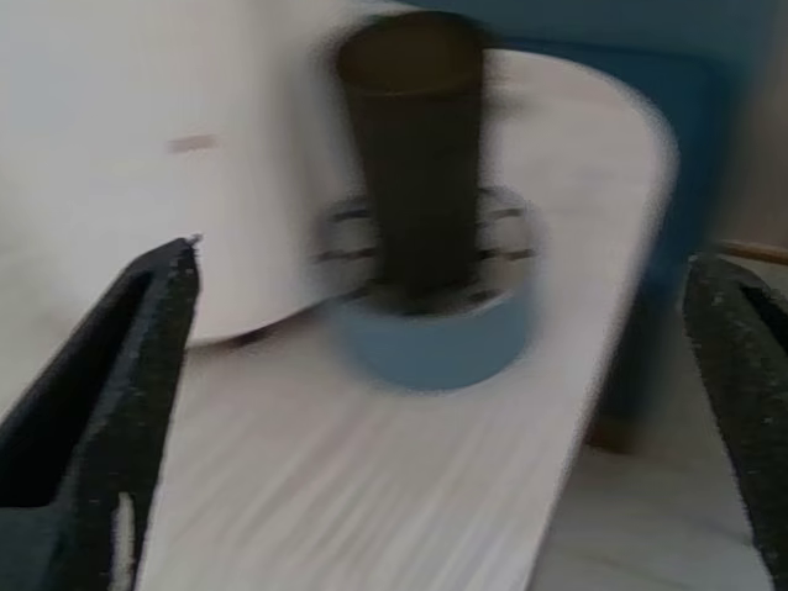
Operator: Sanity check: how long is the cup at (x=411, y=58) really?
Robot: about 13.7 centimetres
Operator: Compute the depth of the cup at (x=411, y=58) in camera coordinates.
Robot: about 37.5 centimetres
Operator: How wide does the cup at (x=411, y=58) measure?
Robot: about 5.6 centimetres
